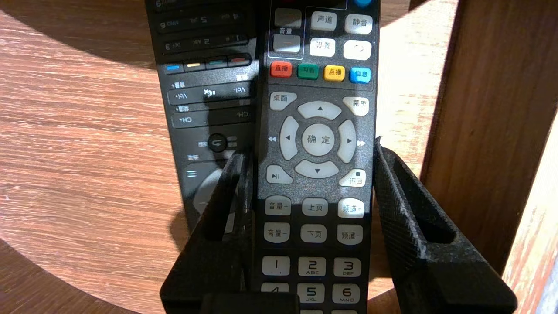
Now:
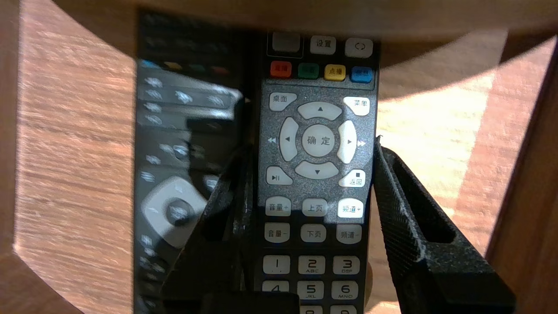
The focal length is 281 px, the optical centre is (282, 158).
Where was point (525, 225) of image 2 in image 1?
[441, 166]
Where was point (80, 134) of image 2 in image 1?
[30, 121]
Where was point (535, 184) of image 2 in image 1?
[448, 126]
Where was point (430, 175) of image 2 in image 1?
hidden
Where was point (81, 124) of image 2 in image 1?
[29, 112]
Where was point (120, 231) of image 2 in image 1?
[82, 206]
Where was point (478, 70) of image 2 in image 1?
[389, 19]
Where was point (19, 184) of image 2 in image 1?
out of view
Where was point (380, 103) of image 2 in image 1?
hidden
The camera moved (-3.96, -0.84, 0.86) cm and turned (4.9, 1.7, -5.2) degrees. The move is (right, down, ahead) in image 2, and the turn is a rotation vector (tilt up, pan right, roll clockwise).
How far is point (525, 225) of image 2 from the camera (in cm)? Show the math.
Same point in image 1: (441, 166)
Lens distortion: small
With the camera's turn undone = (441, 166) rotated by (-4.9, -1.7, 5.2) degrees = (429, 204)
Disparity in x = 429 − 525 = -96 px
Pixels from centre = 429 − 282 = 147 px
Depth = (focal length × move right − pixels from centre × move ahead) / disparity = (281 × (-3.96) − 147 × 0.86) / (-96) = (-1112.76 − 126.42) / (-96) = -1239.18 / (-96) = 12.9 cm
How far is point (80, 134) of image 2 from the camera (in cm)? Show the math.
Same point in image 1: (30, 121)
Lens distortion: small
With the camera's turn undone = (30, 121) rotated by (-4.9, -1.7, 5.2) degrees = (21, 121)
Disparity in x = 21 − 80 = -59 px
Pixels from centre = 21 − 282 = -261 px
Depth = (focal length × move right − pixels from centre × move ahead) / disparity = (281 × (-3.96) − (-261) × 0.86) / (-59) = (-1112.76 − (-224.46)) / (-59) = -888.3 / (-59) = 15.1 cm
